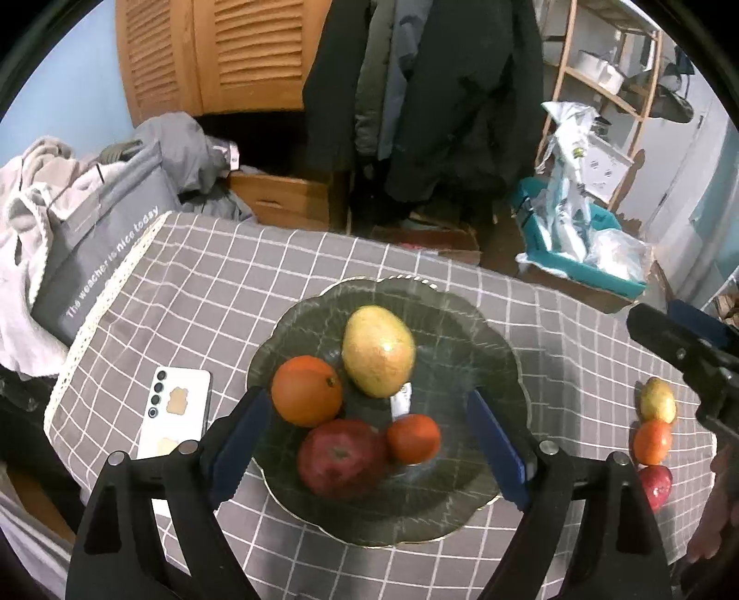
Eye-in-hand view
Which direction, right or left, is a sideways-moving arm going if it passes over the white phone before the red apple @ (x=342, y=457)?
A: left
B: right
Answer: B
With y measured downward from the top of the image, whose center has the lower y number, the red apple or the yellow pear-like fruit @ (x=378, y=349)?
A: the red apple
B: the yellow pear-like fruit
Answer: B
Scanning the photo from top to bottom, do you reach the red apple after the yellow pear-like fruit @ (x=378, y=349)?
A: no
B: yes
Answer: B
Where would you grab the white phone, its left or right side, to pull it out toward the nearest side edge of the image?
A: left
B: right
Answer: A
